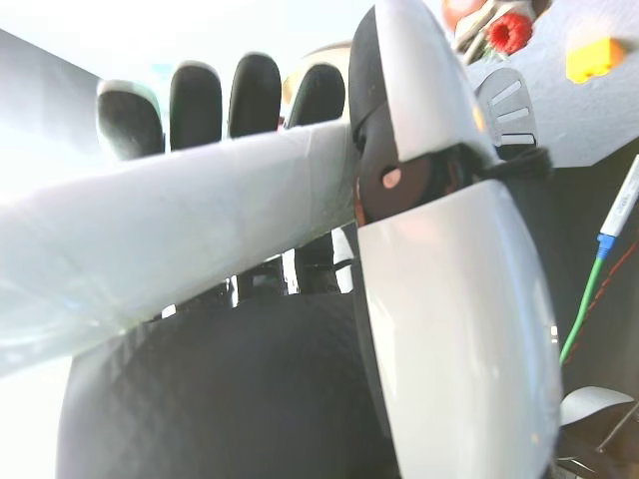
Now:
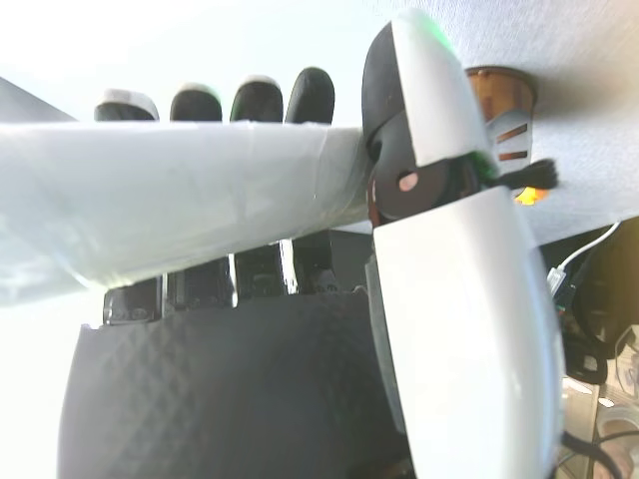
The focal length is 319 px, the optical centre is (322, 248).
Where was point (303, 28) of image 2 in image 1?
out of view
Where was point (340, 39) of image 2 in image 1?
out of view
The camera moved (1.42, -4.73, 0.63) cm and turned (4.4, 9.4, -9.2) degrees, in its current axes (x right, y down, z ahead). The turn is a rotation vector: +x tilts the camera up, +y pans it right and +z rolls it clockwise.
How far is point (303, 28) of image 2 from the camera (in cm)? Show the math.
Match in image 1: out of view, so can't triangulate
Estimated depth ≈ 16.4 cm
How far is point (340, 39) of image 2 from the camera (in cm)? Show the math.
Match in image 1: out of view, so can't triangulate
Estimated depth ≈ 16.6 cm
